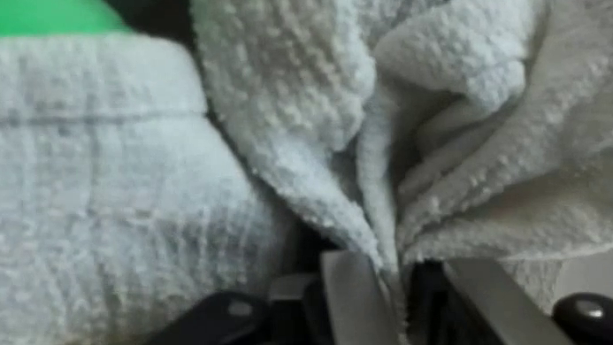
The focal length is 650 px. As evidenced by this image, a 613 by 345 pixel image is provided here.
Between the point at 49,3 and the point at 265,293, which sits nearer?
the point at 49,3

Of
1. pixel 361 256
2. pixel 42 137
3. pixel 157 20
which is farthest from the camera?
pixel 157 20

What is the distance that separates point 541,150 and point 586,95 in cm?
1.3

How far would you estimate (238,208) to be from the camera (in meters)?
0.122

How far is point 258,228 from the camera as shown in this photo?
0.413ft

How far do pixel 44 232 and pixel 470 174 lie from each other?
3.23 inches

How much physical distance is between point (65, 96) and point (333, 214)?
0.054 m

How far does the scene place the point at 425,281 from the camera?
0.148 metres

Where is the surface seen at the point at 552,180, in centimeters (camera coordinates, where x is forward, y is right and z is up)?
(13.5, 4.9, -0.2)

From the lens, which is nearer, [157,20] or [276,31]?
[276,31]

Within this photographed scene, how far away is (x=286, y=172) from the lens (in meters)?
0.123

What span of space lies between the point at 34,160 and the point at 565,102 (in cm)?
9.8

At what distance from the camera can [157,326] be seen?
4.84 inches

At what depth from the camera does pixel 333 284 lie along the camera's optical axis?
0.123 meters

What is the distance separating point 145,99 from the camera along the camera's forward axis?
11.1cm

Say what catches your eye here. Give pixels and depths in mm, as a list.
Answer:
- white towel [294, 110]: 121 mm

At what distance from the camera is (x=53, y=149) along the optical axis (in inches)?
4.16

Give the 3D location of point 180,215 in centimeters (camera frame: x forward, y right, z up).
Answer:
(11.7, -2.3, -0.8)
